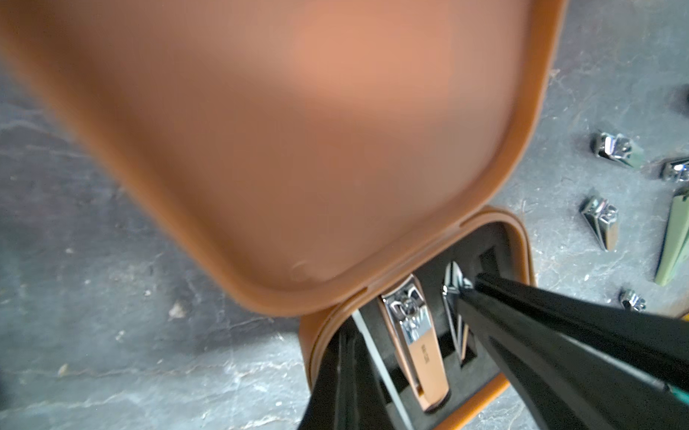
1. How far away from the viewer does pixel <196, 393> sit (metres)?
0.096
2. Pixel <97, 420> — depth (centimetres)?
8.6
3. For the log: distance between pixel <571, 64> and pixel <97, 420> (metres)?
0.237
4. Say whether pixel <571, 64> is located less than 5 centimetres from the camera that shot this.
Nope.
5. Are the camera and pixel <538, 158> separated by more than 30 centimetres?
Nope.
